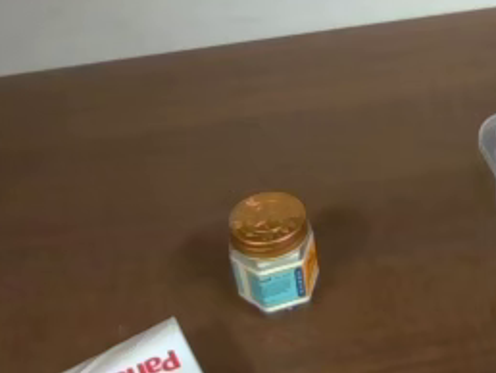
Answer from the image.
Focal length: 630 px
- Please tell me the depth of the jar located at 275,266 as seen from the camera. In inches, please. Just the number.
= 12.1
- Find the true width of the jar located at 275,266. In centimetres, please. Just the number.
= 4.3
